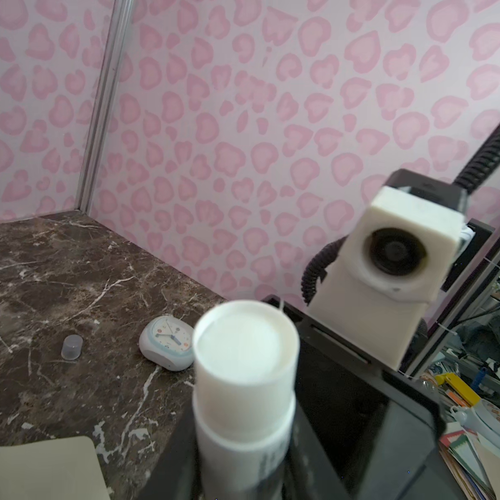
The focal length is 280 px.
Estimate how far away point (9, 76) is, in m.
0.557
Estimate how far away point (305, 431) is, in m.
0.074
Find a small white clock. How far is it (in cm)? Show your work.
Position in the image: (166, 337)
Endpoints: (157, 364), (181, 321)
Size in pixels = √((181 − 157)² + (364 − 321)²) = 49 px
True size ≈ 8.8 cm
Distance = focal length × true size / size in pixels = 280 × 8.8 / 49 = 50.3 cm
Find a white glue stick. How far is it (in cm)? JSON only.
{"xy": [244, 334], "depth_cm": 6.1}
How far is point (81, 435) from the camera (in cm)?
35.0
